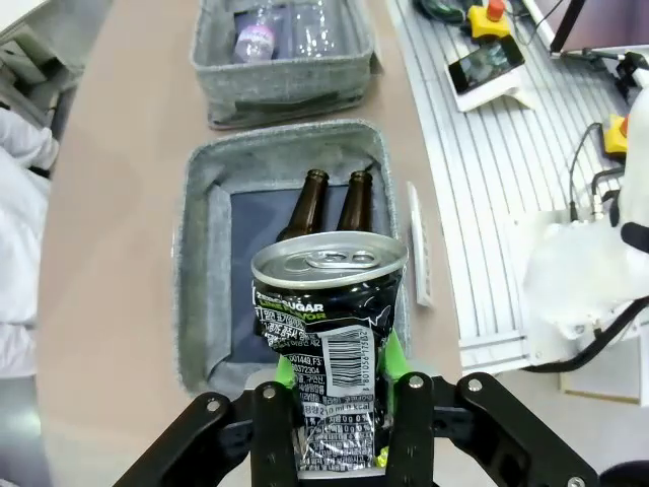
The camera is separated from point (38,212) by 503 mm.
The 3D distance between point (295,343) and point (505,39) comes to 672 mm.
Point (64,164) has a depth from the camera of 506 mm.
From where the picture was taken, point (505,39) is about 529 mm away.
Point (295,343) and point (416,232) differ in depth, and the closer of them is point (295,343).
